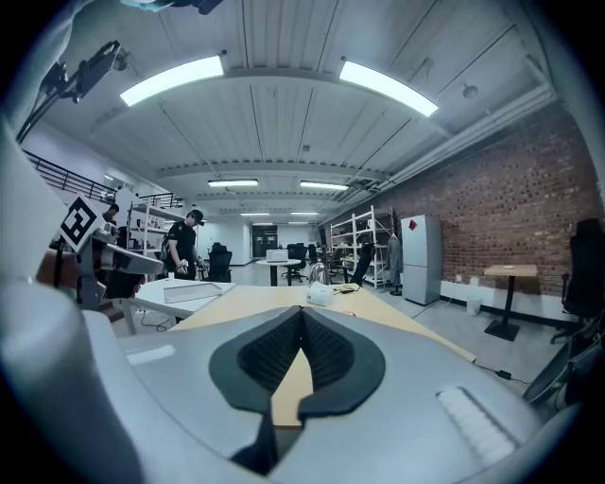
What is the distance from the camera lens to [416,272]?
2021 mm

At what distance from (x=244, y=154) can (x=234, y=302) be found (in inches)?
108.21

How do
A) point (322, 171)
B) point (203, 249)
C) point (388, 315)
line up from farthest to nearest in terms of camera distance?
1. point (203, 249)
2. point (322, 171)
3. point (388, 315)

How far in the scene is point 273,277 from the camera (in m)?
2.976

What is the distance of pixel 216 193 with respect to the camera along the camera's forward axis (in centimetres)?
421.6

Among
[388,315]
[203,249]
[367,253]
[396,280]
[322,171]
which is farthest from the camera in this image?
[203,249]

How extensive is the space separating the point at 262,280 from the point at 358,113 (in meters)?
4.522

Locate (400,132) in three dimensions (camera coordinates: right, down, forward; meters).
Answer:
(1.615, -1.734, 1.780)

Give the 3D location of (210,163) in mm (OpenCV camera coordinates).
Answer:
(-1903, -1528, 2446)

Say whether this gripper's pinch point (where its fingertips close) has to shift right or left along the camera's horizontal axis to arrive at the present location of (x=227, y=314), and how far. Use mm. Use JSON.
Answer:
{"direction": "left", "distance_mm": 364}

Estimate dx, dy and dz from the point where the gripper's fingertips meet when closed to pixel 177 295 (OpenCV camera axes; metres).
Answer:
(-0.791, 0.317, 0.591)

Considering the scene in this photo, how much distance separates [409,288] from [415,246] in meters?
0.776

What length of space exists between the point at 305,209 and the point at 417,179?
3.644m

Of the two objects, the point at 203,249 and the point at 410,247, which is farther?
the point at 203,249

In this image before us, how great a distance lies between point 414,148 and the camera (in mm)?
2088

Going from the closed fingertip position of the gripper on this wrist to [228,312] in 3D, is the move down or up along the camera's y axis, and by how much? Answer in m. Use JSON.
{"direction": "down", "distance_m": 0.329}

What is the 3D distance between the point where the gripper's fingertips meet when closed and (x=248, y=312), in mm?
690

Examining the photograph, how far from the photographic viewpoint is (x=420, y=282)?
6.336ft

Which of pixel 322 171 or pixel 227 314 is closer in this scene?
pixel 227 314

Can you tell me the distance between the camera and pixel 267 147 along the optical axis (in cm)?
234.2

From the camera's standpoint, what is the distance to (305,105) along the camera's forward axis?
4.826 feet

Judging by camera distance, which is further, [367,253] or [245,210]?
[245,210]

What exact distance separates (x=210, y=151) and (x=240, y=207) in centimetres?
291.2

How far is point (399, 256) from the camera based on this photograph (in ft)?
8.146

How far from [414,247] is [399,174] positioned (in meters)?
1.524

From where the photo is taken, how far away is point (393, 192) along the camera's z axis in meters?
3.201

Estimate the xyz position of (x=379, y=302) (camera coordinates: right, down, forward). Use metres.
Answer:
(0.426, 0.366, 0.698)
